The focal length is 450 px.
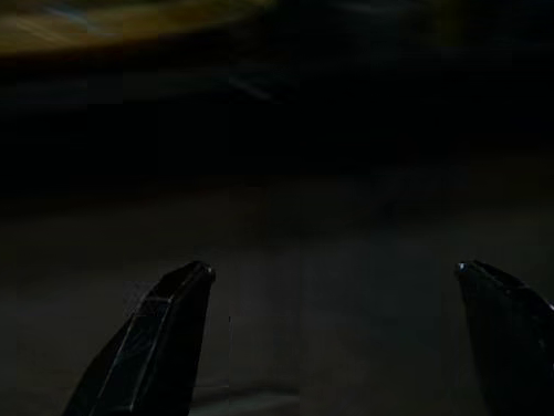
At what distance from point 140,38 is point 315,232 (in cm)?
13.9

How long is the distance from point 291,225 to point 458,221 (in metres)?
0.11

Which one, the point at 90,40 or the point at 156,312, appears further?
the point at 90,40

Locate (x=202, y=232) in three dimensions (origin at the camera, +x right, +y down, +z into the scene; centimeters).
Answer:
(-4.2, 1.4, 25.8)

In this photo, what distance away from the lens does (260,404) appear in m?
0.35

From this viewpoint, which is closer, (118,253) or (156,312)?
(156,312)

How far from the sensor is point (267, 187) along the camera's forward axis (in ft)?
0.82

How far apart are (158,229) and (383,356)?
20.2 cm

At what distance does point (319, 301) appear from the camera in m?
0.30

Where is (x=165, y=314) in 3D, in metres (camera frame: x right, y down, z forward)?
(-0.021, 0.020, 0.083)

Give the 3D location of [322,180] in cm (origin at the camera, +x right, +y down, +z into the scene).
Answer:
(2.6, -1.5, 25.4)

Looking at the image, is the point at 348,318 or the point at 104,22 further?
the point at 348,318

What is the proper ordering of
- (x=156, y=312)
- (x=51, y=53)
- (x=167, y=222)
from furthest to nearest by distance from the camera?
(x=167, y=222) → (x=51, y=53) → (x=156, y=312)

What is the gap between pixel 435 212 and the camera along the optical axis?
0.912 feet

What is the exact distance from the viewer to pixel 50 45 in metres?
0.20

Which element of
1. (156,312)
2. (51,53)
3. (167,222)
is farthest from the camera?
(167,222)

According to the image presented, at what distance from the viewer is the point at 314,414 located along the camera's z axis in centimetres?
36.6

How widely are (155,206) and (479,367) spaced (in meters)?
0.19

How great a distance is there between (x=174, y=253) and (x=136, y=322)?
0.599ft

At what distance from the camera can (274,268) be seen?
280mm

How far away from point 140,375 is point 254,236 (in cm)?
19.4

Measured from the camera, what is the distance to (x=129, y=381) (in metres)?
0.07

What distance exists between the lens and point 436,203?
0.27 metres
